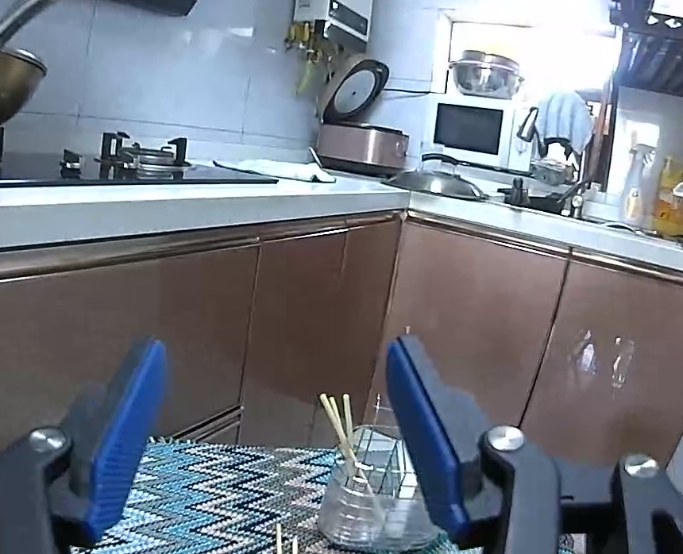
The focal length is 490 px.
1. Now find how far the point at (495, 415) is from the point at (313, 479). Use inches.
30.5 in
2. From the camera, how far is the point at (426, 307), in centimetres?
129.3 cm
